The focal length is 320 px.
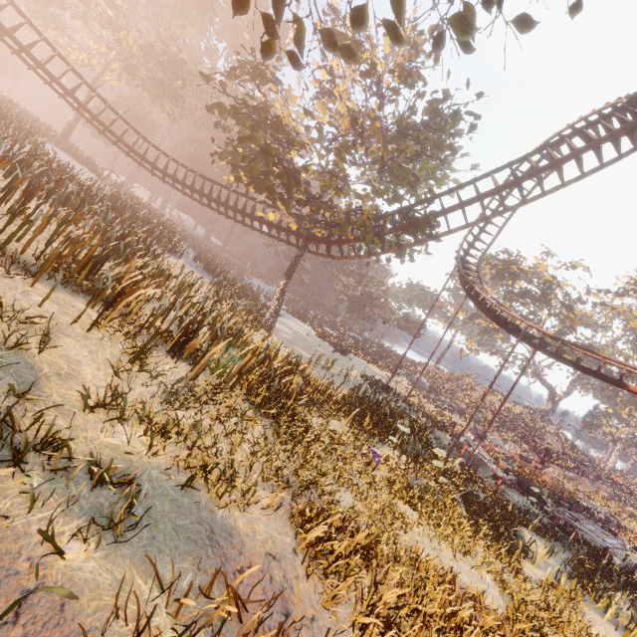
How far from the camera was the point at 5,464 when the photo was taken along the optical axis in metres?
2.86

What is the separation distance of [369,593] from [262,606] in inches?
76.9

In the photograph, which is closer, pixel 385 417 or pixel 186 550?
pixel 186 550

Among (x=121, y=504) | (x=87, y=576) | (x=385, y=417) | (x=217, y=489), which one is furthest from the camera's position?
(x=385, y=417)

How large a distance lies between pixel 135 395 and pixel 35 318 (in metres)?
2.03

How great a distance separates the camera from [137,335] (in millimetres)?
6883

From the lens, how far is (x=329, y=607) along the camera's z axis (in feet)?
13.0

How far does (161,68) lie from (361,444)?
41.0m

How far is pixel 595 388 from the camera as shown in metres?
66.9

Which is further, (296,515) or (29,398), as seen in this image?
(296,515)

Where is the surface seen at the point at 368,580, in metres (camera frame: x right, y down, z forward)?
(0.77, 3.99, 4.85)

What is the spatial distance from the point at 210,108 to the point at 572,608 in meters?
25.2

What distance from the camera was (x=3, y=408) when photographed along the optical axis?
334cm

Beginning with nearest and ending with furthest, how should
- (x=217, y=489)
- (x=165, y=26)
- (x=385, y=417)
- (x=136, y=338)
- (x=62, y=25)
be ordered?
(x=217, y=489)
(x=136, y=338)
(x=385, y=417)
(x=62, y=25)
(x=165, y=26)

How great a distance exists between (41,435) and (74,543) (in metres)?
1.30

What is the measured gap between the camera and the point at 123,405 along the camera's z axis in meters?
4.47

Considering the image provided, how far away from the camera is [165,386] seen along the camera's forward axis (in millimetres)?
5934

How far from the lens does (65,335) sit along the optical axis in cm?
534

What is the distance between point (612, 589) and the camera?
1427cm

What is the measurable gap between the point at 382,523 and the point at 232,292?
18.5m

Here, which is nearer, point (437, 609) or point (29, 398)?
point (29, 398)

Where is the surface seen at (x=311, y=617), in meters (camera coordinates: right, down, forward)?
(-0.09, 3.41, 3.63)

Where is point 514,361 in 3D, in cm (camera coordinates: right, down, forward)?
(3619, 801, 5894)
